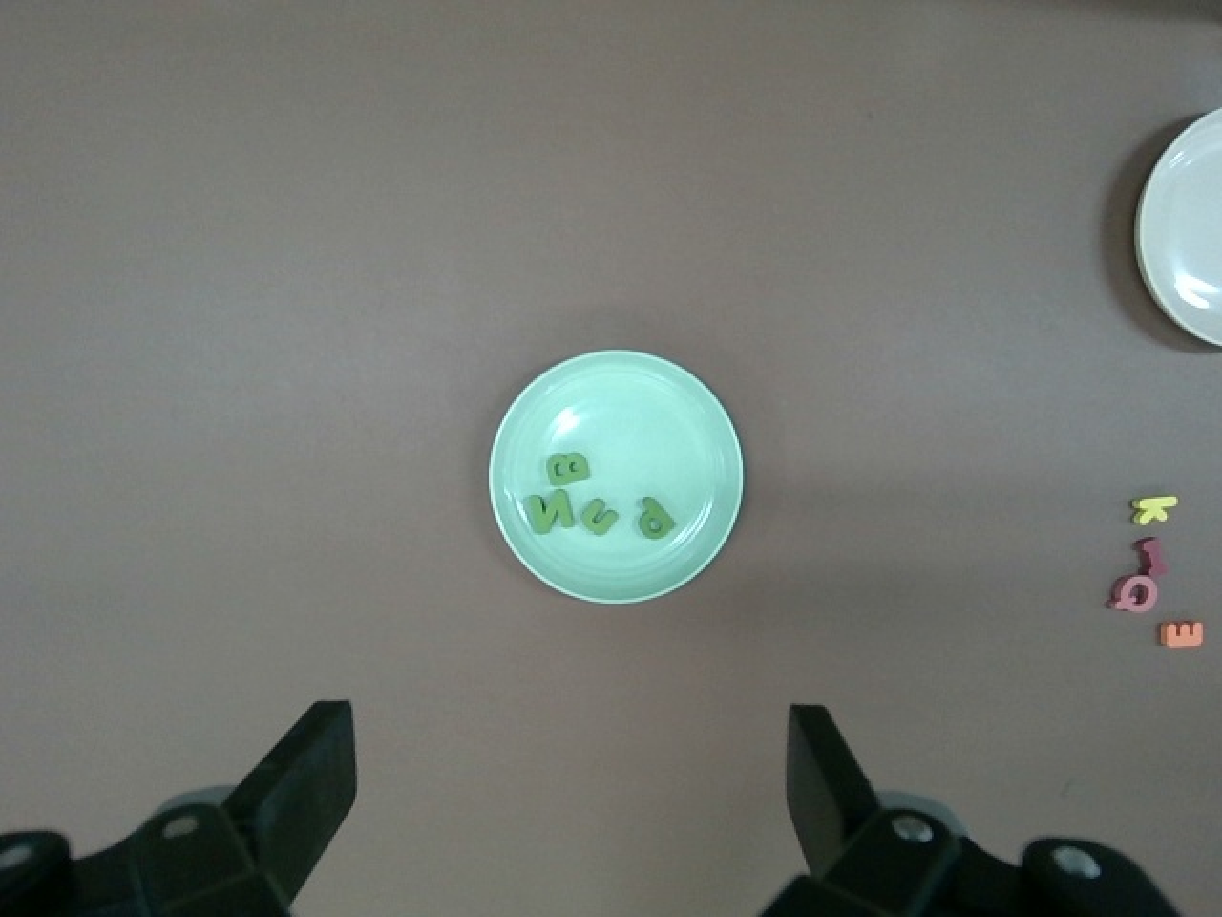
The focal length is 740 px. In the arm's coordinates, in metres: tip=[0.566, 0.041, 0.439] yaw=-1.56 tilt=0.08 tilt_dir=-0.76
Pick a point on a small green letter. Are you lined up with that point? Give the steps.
Small green letter: pixel (655, 524)
Going straight down, the gripper lands at: (577, 525)
Offset right in the picture ~ 0.064 m
Offset up in the picture ~ 0.000 m
Picture right, in the arm's axes = (cos(yaw), sin(yaw)) = (cos(-1.56), sin(-1.56)) = (0.011, -1.000)
Picture up, in the arm's axes = (-sin(yaw), cos(yaw)) = (1.000, 0.011)
Move = offset right * picture right + offset up * picture up = 0.064 * (0.011, -1.000) + 0.000 * (1.000, 0.011) = (0.001, -0.064) m
New position = tip + move = (0.566, 0.041) + (0.001, -0.064) = (0.567, -0.023) m
Length of the move = sqrt(0.001**2 + (-0.064)**2) = 0.064 m
Lined up (within 0.02 m)? 0.064 >= 0.02, so no
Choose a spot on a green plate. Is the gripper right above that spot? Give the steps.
Green plate: pixel (617, 457)
Going straight down, the gripper lands at: (577, 525)
Offset right in the picture ~ 0.034 m
Offset up in the picture ~ 0.055 m
Picture right, in the arm's axes = (cos(yaw), sin(yaw)) = (cos(-1.56), sin(-1.56)) = (0.011, -1.000)
Picture up, in the arm's axes = (-sin(yaw), cos(yaw)) = (1.000, 0.011)
Move = offset right * picture right + offset up * picture up = 0.034 * (0.011, -1.000) + 0.055 * (1.000, 0.011) = (0.055, -0.033) m
New position = tip + move = (0.566, 0.041) + (0.055, -0.033) = (0.621, 0.008) m
Length of the move = sqrt(0.055**2 + (-0.033)**2) = 0.064 m
Lined up (within 0.02 m)? 0.064 >= 0.02, so no
